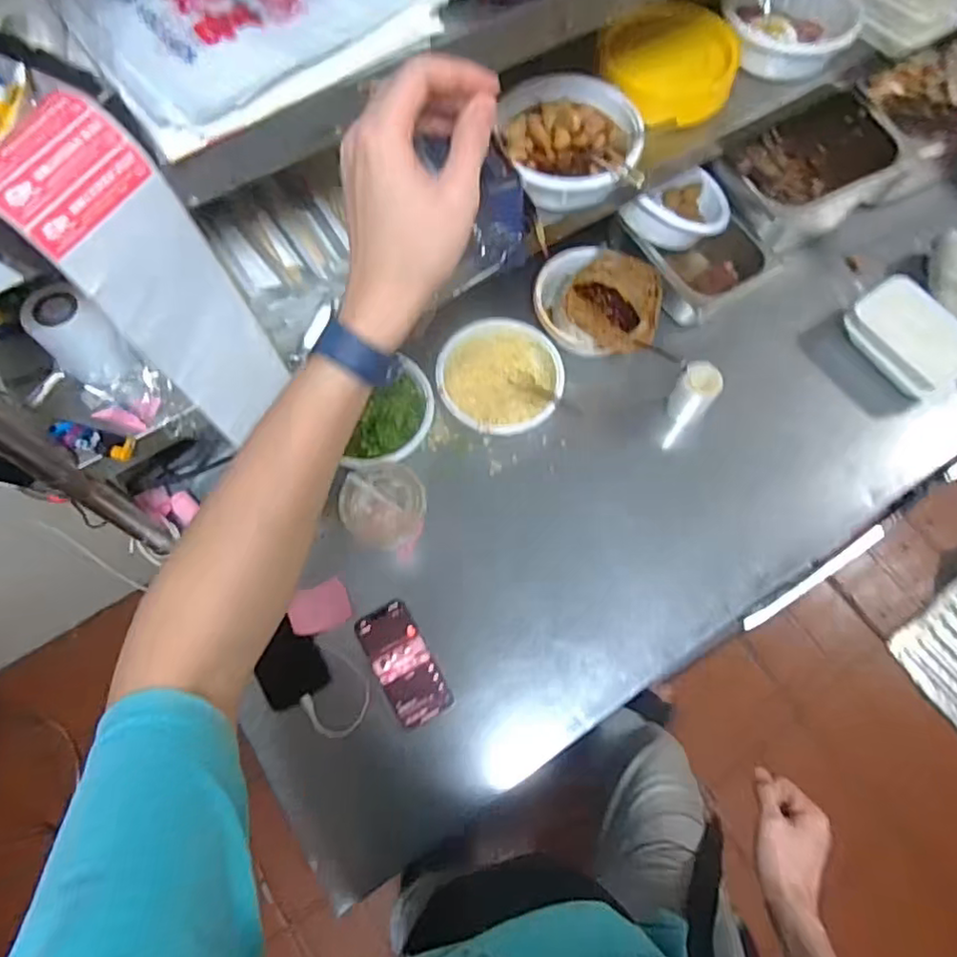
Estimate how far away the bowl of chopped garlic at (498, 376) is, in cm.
89.1
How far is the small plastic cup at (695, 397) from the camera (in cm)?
87.3
